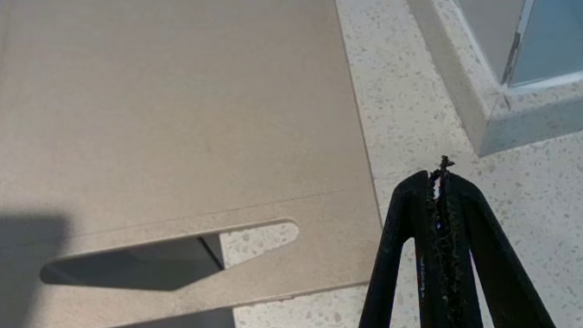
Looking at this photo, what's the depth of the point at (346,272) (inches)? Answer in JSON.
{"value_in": 12.6}
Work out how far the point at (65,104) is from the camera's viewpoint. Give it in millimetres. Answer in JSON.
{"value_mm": 436}
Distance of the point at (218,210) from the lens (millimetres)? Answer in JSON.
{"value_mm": 364}
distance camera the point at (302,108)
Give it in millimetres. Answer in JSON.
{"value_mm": 396}
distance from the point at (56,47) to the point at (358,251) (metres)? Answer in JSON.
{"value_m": 0.295}
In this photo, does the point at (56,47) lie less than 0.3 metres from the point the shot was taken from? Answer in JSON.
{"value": false}
